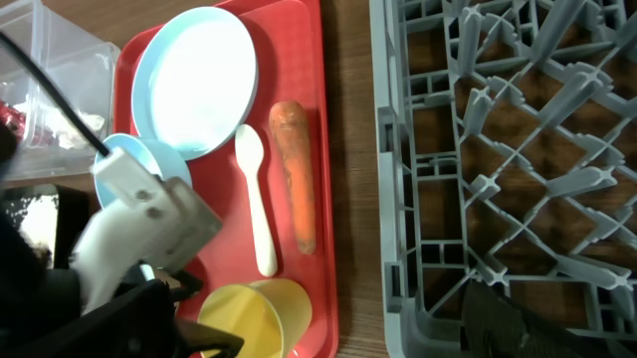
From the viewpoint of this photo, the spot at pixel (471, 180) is 26.1 centimetres away.
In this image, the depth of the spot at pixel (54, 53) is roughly 37.9 centimetres.
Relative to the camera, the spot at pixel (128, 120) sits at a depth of 43.2 centimetres.
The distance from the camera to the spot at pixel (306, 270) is 31.0 centimetres.
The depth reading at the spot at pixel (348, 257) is 29.9 centimetres.
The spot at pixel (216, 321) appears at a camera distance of 25.5 centimetres.
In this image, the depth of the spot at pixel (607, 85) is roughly 22.1 centimetres.
